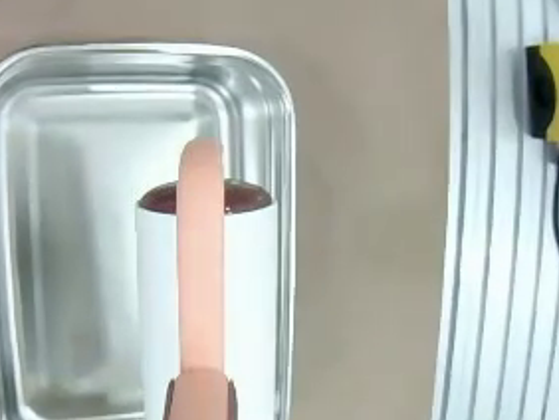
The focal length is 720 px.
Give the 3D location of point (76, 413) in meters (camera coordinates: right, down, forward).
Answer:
(-0.096, 0.096, 0.321)

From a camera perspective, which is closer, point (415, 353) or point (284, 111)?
point (284, 111)

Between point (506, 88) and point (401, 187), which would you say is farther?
point (506, 88)

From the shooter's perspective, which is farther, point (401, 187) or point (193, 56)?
point (401, 187)

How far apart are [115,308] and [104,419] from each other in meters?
0.054

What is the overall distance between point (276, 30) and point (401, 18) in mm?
71

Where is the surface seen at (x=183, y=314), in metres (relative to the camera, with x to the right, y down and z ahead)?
(-0.024, 0.026, 0.178)

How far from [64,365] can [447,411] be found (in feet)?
1.232

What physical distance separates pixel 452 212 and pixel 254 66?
327 millimetres

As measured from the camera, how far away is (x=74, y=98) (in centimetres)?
30.6

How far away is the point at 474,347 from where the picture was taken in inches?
23.28

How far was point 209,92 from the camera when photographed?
0.325 meters

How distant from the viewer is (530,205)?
0.601 m

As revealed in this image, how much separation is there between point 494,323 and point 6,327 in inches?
16.98

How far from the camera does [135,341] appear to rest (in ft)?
1.085

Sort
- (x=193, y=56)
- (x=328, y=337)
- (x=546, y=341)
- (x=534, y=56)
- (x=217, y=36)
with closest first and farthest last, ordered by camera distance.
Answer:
(x=193, y=56) → (x=217, y=36) → (x=328, y=337) → (x=534, y=56) → (x=546, y=341)

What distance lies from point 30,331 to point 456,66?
1.298 feet

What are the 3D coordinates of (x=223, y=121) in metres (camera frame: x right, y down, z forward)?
(-0.025, -0.041, 0.328)

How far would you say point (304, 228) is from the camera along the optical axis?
359 mm

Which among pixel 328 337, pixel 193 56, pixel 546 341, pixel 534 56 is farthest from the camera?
pixel 546 341

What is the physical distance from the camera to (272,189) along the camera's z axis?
306mm

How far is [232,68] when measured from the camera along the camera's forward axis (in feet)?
0.961

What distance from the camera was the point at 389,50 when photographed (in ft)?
1.208
